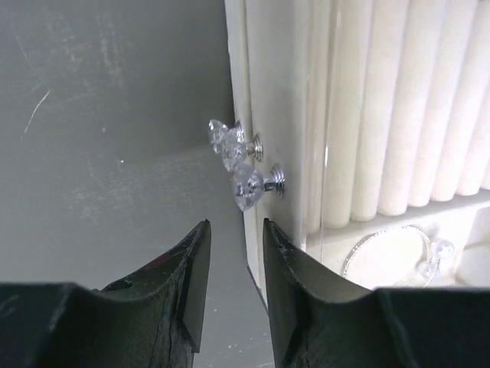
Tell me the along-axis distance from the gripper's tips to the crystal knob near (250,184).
0.008 meters
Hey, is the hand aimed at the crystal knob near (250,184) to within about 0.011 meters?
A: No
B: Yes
A
